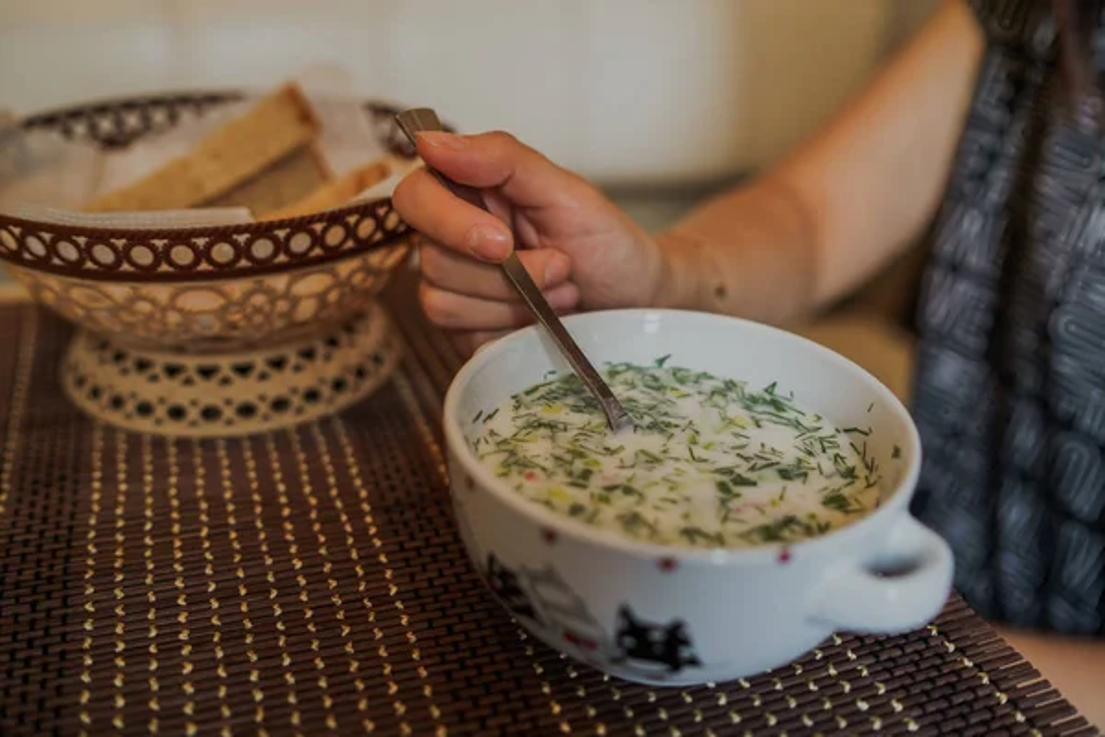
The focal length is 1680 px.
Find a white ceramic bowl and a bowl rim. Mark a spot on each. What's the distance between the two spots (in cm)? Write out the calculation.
White ceramic bowl: at (687, 583), depth ≈ 45.6 cm
Bowl rim: at (652, 548), depth ≈ 45.4 cm
Gap in the image plane ≈ 1.4 cm
Depth gap = 45.6 - 45.4 = 0.2 cm
Total distance = sqrt(gap in the image plane^2 + depth gap^2) = sqrt(1.4^2 + 0.2^2) = 1.4 cm
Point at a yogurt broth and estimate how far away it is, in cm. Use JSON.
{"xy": [680, 457], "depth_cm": 53.6}
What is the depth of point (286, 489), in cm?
60.6
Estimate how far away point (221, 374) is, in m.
0.642
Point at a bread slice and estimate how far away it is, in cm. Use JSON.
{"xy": [223, 157], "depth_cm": 68.0}
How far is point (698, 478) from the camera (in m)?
0.524
